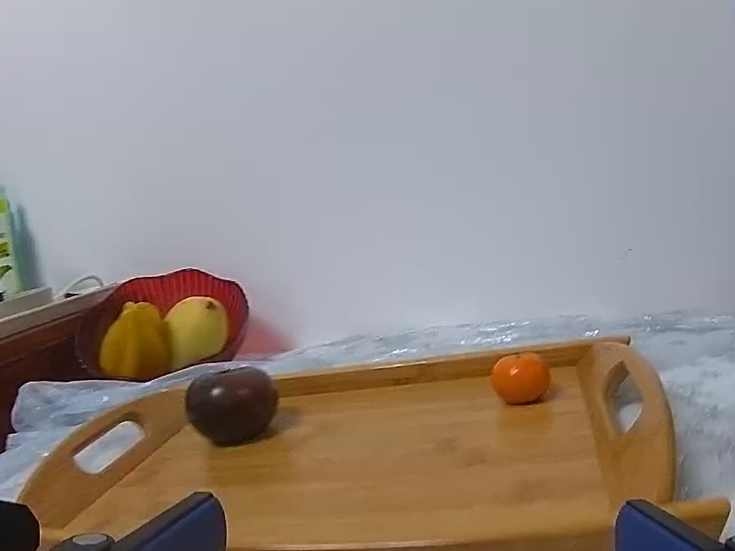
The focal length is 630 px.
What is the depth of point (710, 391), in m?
0.390
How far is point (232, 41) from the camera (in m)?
0.749
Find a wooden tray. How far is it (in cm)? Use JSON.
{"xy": [403, 474], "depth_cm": 33.1}
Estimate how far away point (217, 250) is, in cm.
82.9
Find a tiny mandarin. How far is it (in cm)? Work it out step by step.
Pixel: (521, 378)
Edge pixels: (491, 383), (550, 374)
Apparent span = √((550 - 491)² + (383 - 374)²) = 60 px
Actual span ≈ 3.8 cm
Distance from the camera = focal length · actual span / apparent span = 630 · 3.8 / 60 = 39.9 cm
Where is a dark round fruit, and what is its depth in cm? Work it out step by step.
Pixel: (229, 405)
Edge pixels: (187, 415), (277, 398)
Apparent span = √((277 - 187)² + (415 - 398)²) = 92 px
Actual span ≈ 6.3 cm
Distance from the camera = focal length · actual span / apparent span = 630 · 6.3 / 92 = 43.1 cm
